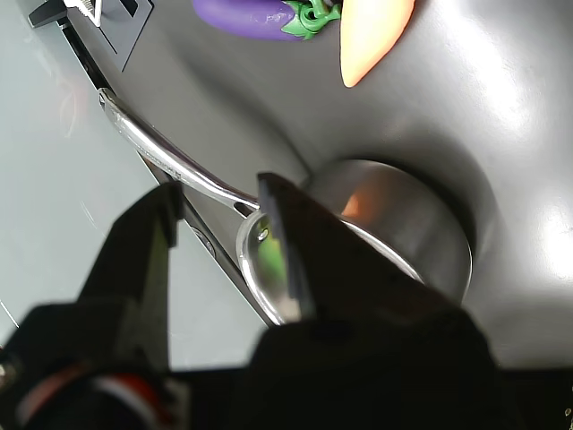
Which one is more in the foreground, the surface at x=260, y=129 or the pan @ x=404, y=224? the pan @ x=404, y=224
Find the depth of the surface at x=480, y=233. 30.0 centimetres
